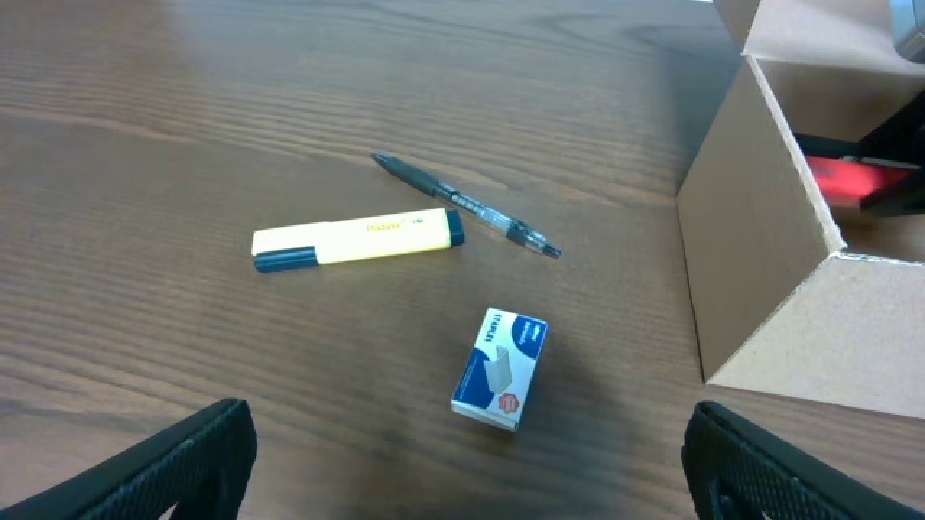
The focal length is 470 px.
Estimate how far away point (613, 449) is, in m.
0.207
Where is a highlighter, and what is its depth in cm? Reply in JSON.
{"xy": [315, 244], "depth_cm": 25.8}
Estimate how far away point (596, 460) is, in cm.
20.4
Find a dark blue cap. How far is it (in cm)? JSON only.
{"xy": [291, 259], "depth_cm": 25.6}
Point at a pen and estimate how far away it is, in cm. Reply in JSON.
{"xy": [515, 230], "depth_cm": 27.9}
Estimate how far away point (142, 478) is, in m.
0.065
